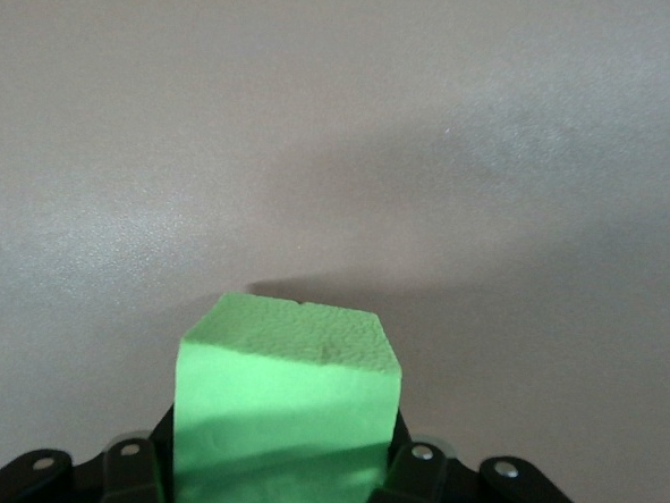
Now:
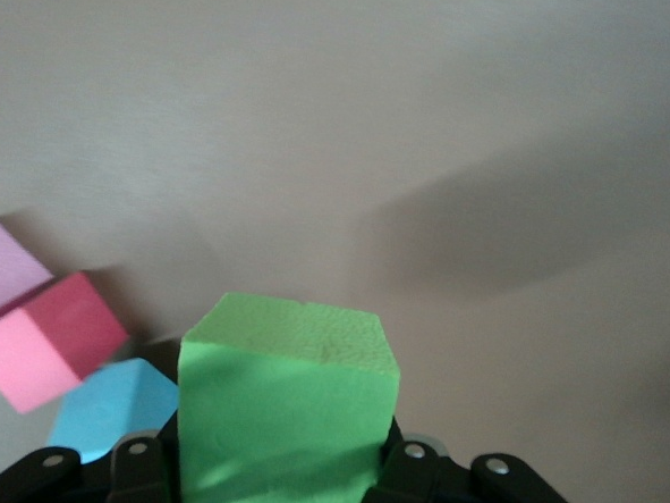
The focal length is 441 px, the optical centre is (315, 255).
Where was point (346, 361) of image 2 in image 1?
moved
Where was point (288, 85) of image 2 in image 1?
hidden
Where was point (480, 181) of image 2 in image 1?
out of view
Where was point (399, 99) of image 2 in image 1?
out of view
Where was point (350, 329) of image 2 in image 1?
moved
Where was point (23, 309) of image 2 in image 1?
out of view
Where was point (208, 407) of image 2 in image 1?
moved
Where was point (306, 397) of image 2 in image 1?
moved
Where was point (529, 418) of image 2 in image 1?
out of view
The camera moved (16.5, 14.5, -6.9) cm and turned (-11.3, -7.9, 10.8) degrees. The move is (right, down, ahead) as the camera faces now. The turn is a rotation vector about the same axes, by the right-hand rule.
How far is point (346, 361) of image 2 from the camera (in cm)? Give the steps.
Same point in image 1: it moved, so can't triangulate
Depth ≈ 12.2 cm
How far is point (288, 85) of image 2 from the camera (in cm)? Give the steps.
Same point in image 1: hidden, so can't triangulate
Depth ≈ 26.2 cm
